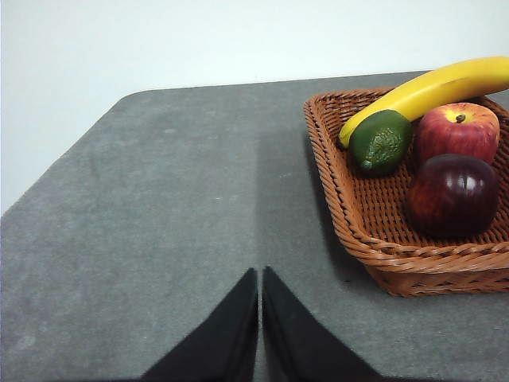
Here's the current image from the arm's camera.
In the image, should the banana move up or down to reach the green fruit located at <380, 139>?
Down.
Look at the wicker basket located at <409, 263>. Is the red-and-yellow apple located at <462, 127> closer to the camera than that, or farther?
Farther.
Using the wicker basket located at <409, 263> as the baseline, is the green fruit located at <380, 139> farther from the camera or closer to it?
Farther.
Toward the wicker basket located at <409, 263> in the image: is the green fruit located at <380, 139> moved up or down?
Down.
To get the banana over to the green fruit located at <380, 139>, would it have to go right or left in the image?
Left.
Is the green fruit located at <380, 139> sitting left or right of the red-and-yellow apple in the photo?
Left.
Is the green fruit located at <380, 139> narrow enough to go between the gripper's fingers at their full opening of 10cm? True or false?
True.
